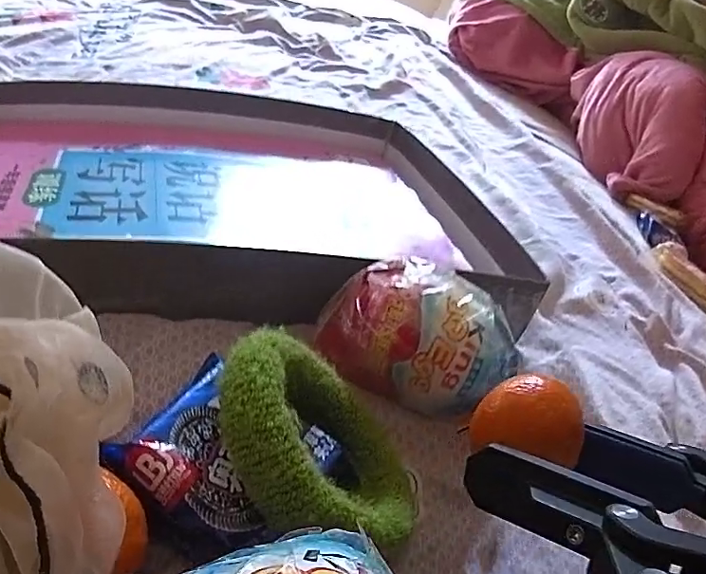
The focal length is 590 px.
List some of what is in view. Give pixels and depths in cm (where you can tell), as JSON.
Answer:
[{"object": "blue cookie packet", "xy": [184, 461], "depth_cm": 15.2}, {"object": "green fuzzy ring", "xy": [298, 433]}, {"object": "shallow dark box", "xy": [203, 281], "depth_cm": 22.2}]

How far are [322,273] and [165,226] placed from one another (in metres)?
0.09

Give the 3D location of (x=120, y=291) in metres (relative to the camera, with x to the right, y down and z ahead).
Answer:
(-0.088, -0.001, 0.212)

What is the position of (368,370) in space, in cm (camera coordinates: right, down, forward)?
(0.6, 3.1, 21.5)

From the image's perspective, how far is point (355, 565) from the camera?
3.47 inches

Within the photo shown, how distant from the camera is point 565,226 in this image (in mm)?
510

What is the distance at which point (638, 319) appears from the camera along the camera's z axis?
1.301 ft

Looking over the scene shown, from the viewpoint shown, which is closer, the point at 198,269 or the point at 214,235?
the point at 198,269

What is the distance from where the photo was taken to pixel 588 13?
0.90 metres

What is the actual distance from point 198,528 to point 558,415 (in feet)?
0.36

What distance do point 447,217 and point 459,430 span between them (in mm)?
179

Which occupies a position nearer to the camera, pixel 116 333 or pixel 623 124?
pixel 116 333

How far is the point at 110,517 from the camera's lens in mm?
102

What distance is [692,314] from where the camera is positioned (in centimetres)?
43.0

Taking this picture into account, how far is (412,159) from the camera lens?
0.43m

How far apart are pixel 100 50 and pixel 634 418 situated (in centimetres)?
54.7

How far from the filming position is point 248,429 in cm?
14.7

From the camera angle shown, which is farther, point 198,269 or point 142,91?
point 142,91
